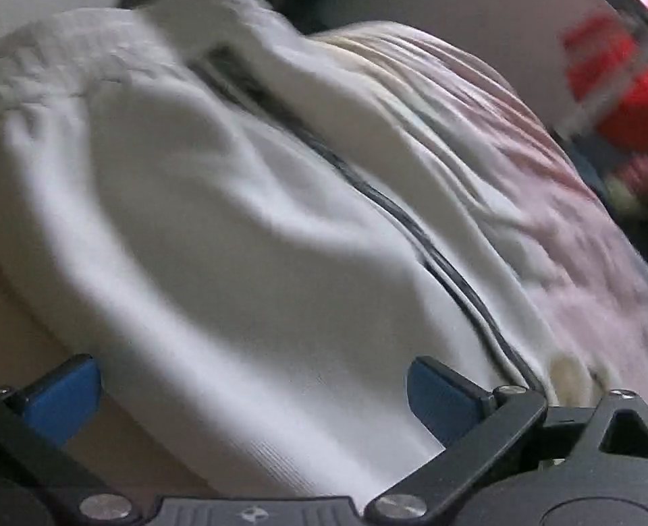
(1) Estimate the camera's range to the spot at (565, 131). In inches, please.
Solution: 43.1 in.
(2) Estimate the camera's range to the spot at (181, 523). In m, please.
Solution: 0.056 m.
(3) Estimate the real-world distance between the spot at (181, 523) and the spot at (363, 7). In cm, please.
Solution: 196.0 cm.
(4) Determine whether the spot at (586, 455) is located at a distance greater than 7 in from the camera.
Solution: No.
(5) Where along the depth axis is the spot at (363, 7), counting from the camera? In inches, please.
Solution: 68.0 in.
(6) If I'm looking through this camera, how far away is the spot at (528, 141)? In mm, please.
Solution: 609 mm.
